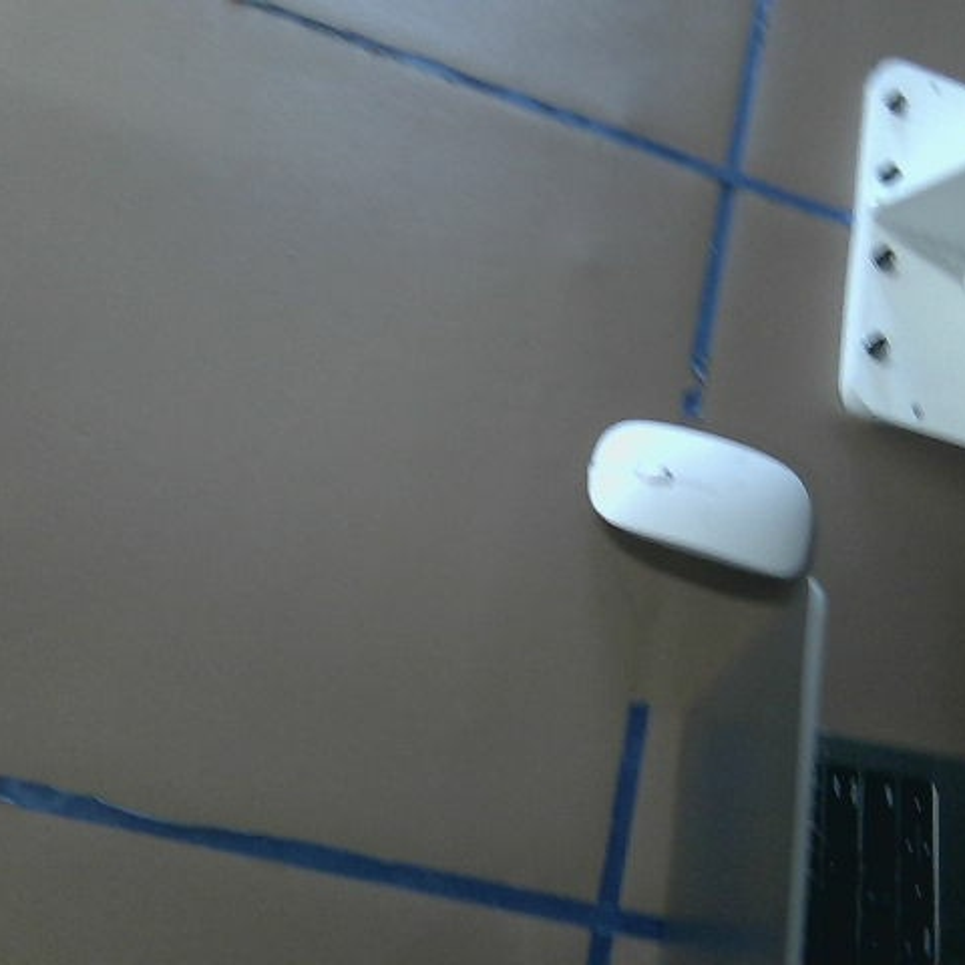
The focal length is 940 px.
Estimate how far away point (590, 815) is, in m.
0.390
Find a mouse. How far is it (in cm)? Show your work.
Position in the image: (682, 487)
Edges: (591, 457), (811, 529)
Apparent size = √((811 − 591)² + (529 − 457)²) = 231 px
Real size ≈ 11.1 cm
Distance = focal length × real size / apparent size = 940 × 11.1 / 231 = 45.2 cm
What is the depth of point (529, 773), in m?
0.389
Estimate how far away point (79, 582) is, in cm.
37.1
